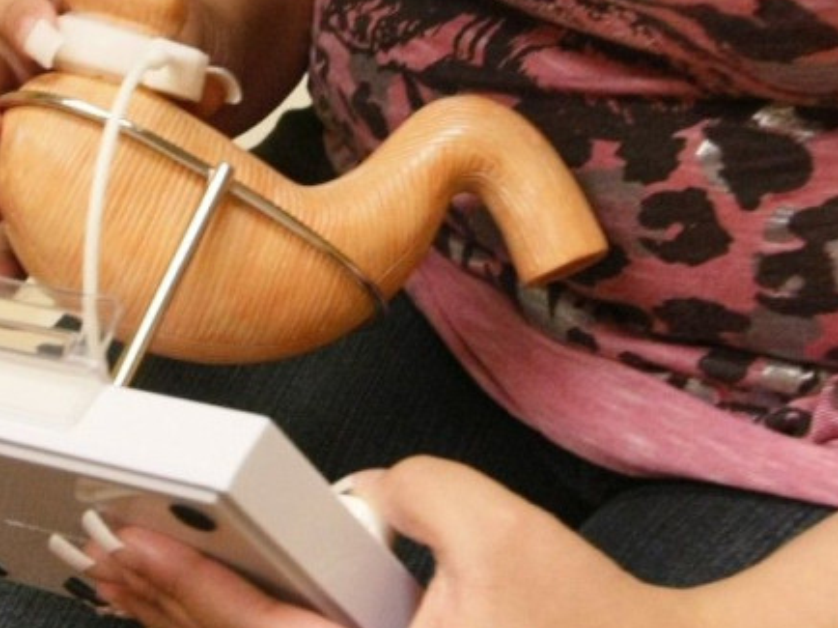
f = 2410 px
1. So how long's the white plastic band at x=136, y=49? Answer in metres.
0.051m
